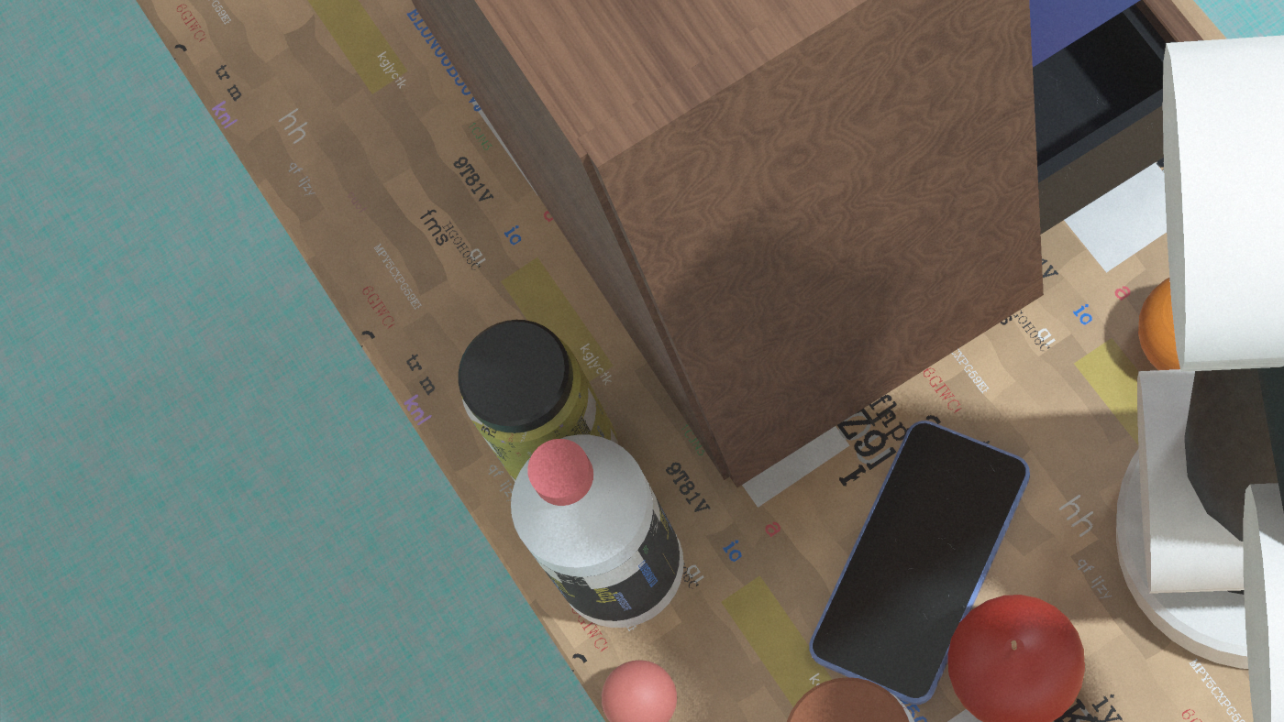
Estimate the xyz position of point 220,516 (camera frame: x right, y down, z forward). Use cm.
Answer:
(-39.8, 14.7, 239.3)

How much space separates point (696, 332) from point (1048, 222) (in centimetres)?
28.9

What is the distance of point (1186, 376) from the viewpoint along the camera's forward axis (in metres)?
1.224

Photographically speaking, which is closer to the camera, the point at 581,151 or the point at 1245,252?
the point at 1245,252

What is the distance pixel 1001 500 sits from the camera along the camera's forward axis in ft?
4.429

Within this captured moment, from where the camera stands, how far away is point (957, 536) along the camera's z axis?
134.7cm

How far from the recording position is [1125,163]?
1372mm

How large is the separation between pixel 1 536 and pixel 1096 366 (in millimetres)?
1365

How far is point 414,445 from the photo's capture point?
2.385 meters

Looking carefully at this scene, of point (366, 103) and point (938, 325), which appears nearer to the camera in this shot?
point (938, 325)

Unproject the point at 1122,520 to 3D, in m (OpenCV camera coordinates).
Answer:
(0.248, 0.083, 1.309)

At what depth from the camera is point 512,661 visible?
2.296 metres

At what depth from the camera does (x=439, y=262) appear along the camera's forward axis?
1463 mm

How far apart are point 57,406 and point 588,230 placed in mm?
1361

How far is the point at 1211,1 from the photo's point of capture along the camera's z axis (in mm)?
2408

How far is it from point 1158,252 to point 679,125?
475 millimetres

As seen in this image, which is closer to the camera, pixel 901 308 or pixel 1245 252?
pixel 1245 252

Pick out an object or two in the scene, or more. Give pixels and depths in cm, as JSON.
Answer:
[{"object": "jar", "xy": [526, 391], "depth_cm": 127.7}, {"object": "phone", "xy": [920, 561], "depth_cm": 134.6}]
